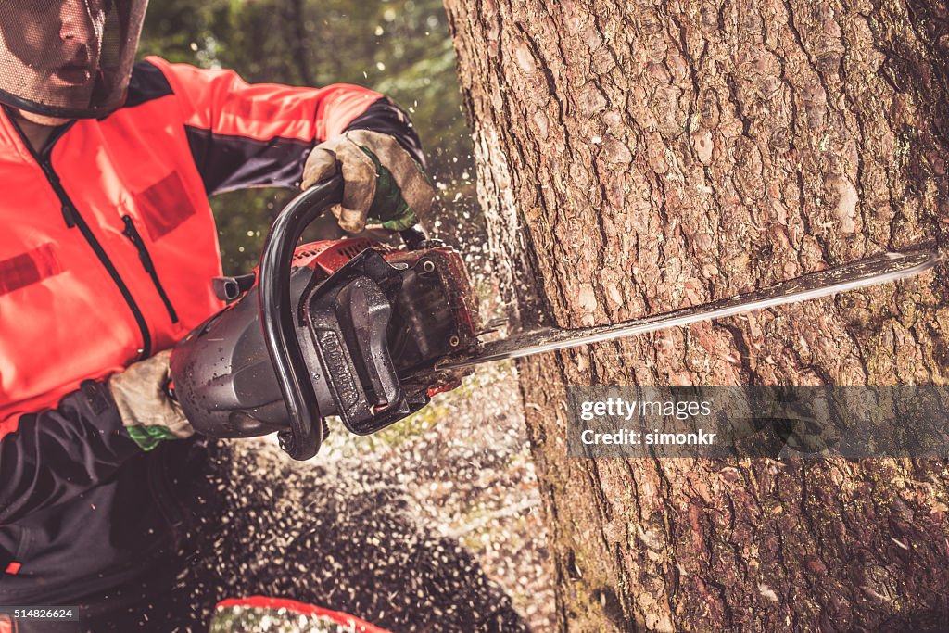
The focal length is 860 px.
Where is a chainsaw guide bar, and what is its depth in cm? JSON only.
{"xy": [712, 311], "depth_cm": 75.3}
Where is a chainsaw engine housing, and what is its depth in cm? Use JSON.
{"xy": [339, 341], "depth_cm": 77.7}
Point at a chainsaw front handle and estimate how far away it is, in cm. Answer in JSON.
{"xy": [283, 316], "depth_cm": 75.0}
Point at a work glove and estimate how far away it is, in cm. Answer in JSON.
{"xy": [372, 182], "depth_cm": 91.3}
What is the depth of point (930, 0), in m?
0.76
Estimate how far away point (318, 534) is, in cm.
133.4
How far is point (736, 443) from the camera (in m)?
0.80
